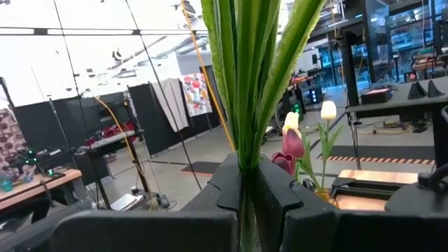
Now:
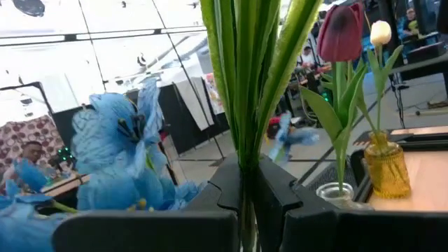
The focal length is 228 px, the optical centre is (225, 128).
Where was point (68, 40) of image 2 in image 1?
[37, 34]
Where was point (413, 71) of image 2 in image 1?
[365, 111]
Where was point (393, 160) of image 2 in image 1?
hidden
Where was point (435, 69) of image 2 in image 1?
[383, 112]
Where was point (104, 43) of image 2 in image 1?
[78, 39]
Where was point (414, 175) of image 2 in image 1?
hidden
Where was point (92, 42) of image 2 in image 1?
[65, 37]
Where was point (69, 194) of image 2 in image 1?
[31, 200]
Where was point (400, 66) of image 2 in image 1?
[356, 105]
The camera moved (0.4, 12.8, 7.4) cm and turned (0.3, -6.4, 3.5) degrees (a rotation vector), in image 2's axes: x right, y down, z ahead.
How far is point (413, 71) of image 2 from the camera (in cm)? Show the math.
In image 1: (365, 111)
Lens distortion: small
Corrected for the turn = (365, 111) rotated by (-0.3, 6.4, -3.5) degrees = (401, 101)
Disparity in y = 101 − 71 = 30 px
Pixels from centre = 101 − 128 = -27 px
Depth = (focal length × move down − pixels from centre × move ahead) ÷ disparity = (228 × 12.8 − (-27) × 7.4) ÷ 30 = (2918.4 − (-199.8)) ÷ 30 = 3118.2 ÷ 30 = 103.9 cm
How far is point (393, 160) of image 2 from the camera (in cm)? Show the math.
In image 1: hidden, so can't triangulate
Estimated depth ≈ 42.6 cm
